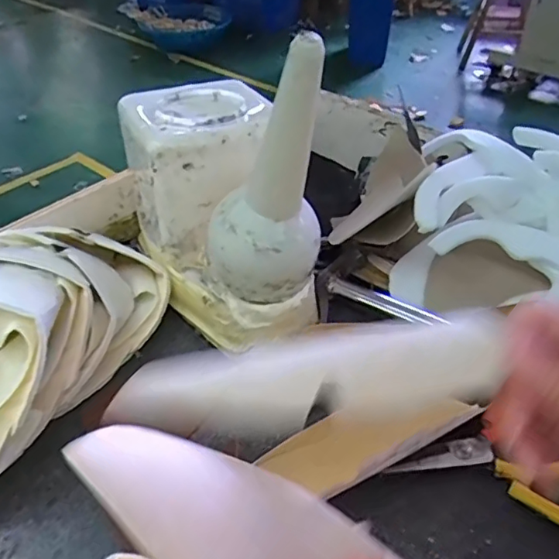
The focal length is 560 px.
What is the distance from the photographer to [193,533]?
19.6 cm

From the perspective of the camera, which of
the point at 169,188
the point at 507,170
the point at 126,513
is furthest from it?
the point at 507,170

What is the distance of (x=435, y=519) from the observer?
37.7 cm

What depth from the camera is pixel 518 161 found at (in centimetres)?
53.5

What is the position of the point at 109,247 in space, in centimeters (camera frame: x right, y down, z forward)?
(-15.6, -2.9, 51.2)

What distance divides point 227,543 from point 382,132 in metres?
0.61

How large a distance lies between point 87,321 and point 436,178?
1.058 feet

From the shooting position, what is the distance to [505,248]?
498 millimetres

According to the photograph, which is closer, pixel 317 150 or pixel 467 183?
pixel 467 183

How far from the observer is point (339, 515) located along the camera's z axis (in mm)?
228

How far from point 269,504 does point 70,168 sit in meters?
2.44

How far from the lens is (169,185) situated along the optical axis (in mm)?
470

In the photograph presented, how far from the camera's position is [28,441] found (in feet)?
1.29

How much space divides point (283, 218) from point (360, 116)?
371mm

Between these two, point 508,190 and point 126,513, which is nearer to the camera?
point 126,513

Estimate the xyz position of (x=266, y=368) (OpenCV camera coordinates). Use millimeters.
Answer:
(-6, 39, 244)

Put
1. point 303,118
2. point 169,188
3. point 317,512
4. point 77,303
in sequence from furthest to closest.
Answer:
point 169,188, point 77,303, point 303,118, point 317,512

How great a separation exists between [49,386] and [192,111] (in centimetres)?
28.8

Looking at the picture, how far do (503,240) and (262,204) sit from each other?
0.762ft

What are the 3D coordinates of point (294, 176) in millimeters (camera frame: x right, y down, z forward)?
(11, -72, 390)

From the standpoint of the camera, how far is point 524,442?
23.6cm

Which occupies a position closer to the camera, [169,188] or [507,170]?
[169,188]

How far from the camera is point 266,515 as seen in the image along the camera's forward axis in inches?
8.26
